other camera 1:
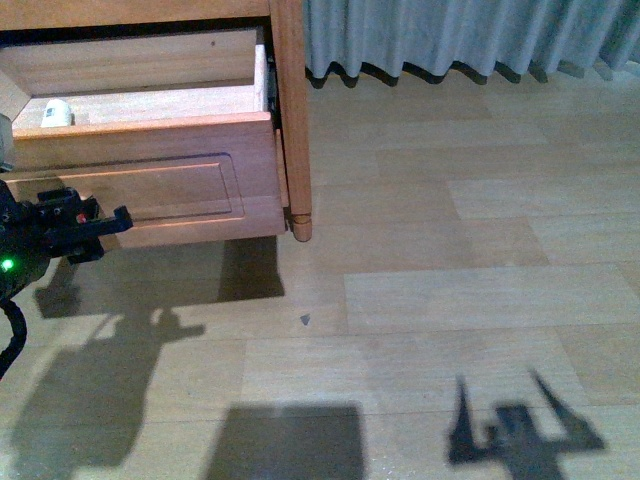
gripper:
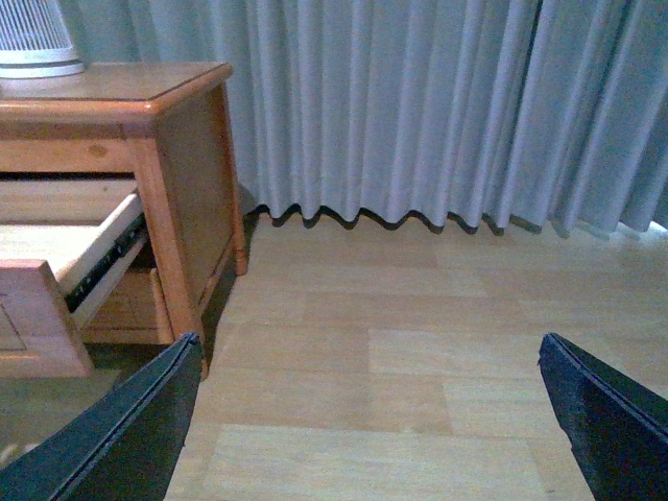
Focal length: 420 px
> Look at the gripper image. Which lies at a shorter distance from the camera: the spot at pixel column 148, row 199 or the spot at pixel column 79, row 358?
the spot at pixel column 79, row 358
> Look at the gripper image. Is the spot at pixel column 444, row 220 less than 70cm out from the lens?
no
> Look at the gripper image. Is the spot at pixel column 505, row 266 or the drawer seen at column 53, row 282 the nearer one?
the drawer seen at column 53, row 282
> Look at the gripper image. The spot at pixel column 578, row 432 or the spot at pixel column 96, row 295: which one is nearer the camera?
the spot at pixel column 578, row 432
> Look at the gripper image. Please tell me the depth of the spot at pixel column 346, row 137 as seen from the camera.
108.7cm
